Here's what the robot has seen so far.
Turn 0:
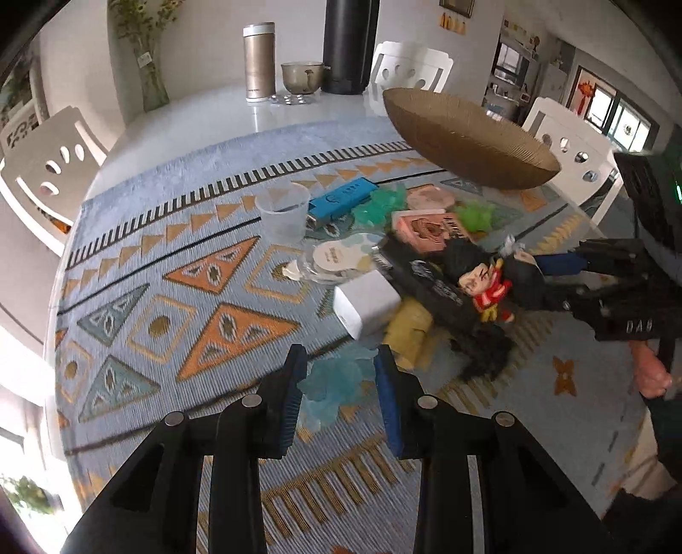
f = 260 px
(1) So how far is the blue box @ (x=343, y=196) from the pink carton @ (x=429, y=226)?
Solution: 7.7 cm
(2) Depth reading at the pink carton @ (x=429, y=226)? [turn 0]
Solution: 19.2 cm
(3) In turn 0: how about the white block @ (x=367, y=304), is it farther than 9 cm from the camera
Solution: yes
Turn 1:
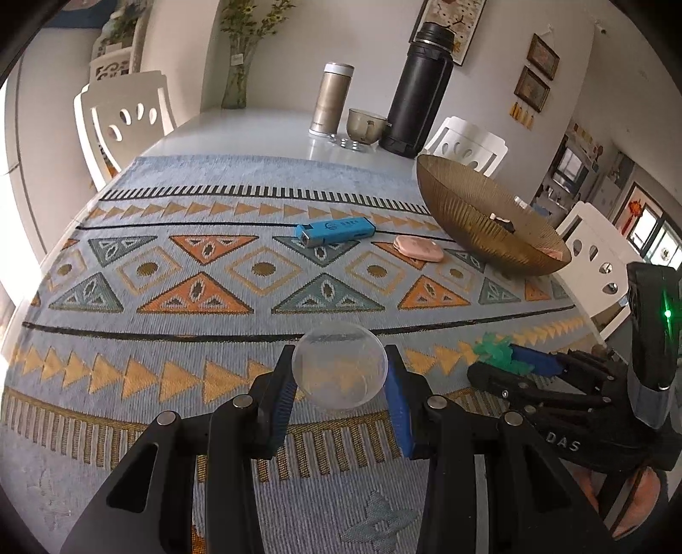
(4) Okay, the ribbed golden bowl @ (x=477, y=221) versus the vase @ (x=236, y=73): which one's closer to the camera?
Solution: the ribbed golden bowl
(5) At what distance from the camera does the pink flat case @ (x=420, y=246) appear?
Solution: 26.3 cm
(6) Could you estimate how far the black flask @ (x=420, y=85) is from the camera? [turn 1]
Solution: 46.2 cm
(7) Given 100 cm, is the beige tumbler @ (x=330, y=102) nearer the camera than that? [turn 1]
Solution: yes
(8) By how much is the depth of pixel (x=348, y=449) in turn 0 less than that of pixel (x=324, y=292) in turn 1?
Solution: 8.2 cm
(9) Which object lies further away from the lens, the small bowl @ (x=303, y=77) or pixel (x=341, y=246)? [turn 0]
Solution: the small bowl @ (x=303, y=77)
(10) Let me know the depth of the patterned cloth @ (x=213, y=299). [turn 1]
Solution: 16.8 cm
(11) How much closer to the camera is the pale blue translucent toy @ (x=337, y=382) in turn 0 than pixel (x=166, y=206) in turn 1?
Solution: 12.6 cm
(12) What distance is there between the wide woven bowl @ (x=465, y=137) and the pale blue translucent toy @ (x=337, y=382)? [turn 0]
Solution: 23.4 cm
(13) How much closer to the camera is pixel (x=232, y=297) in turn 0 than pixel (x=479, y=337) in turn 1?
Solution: 3.8 cm
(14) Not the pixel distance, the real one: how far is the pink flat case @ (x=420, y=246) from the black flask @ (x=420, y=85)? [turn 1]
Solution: 48.5 cm
